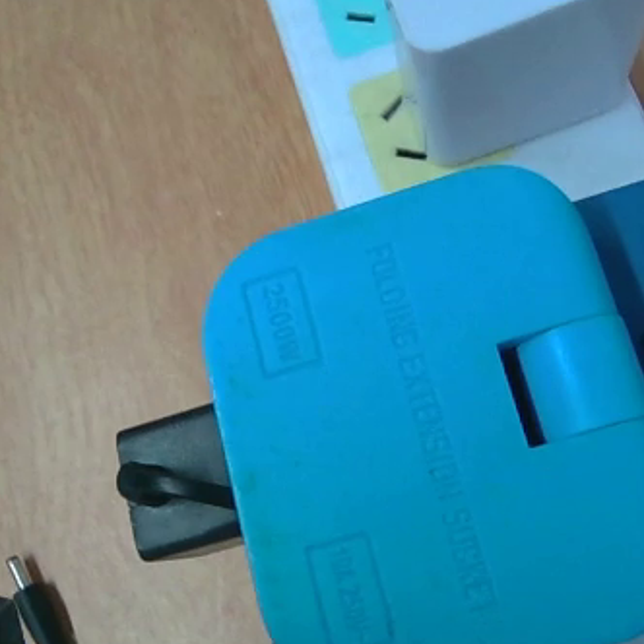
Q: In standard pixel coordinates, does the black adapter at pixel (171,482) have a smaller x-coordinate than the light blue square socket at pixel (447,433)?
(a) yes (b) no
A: a
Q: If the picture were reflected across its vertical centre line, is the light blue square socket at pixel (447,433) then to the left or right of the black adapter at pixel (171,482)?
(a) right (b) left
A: b
